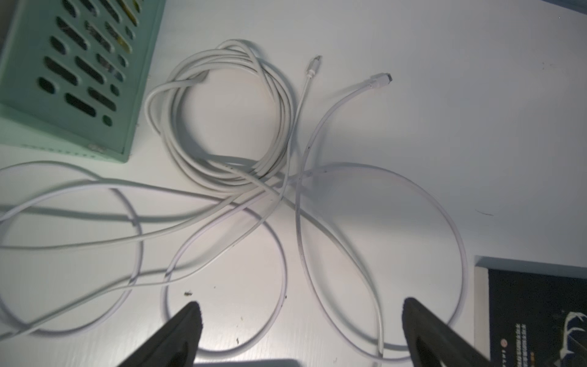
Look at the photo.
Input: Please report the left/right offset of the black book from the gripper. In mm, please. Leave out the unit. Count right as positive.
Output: 233
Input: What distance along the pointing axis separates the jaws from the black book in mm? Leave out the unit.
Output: 78
